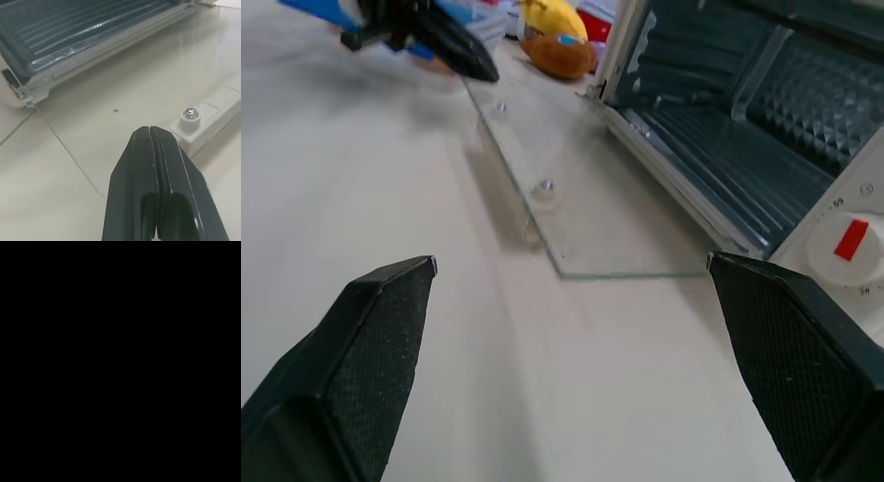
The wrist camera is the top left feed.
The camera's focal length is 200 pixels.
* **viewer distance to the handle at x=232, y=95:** 5.4 inches
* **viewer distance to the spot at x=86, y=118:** 7.0 inches
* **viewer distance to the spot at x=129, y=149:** 3.0 inches
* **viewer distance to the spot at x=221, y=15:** 11.0 inches
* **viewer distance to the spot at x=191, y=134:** 4.8 inches
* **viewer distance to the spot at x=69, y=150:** 6.2 inches
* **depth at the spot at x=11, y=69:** 6.9 inches
